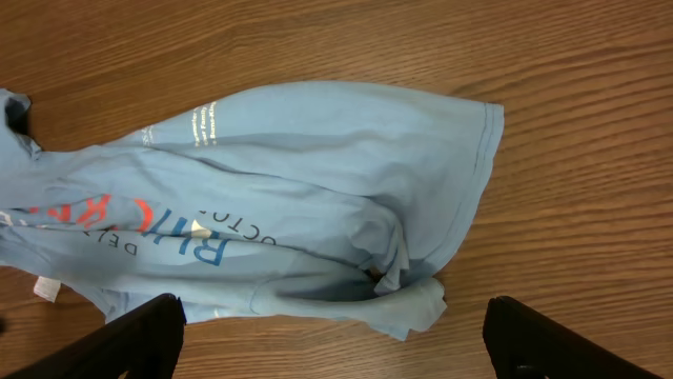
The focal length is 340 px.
### Could you work out how far sideways the hand must move to line up with the small white label?
a: right by 12.0 in
b: left by 12.0 in
b

### For this frame, decide whether the end effector is aligned with the fabric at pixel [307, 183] to within 1.6 in.
a: Yes
b: No
b

### how much further does the gripper need to advance to be level with the fabric
a: 17.0 in
b: 8.3 in
b

### Does the TCP fall short of the small white label after 10 in along its heading?
a: No
b: Yes
a

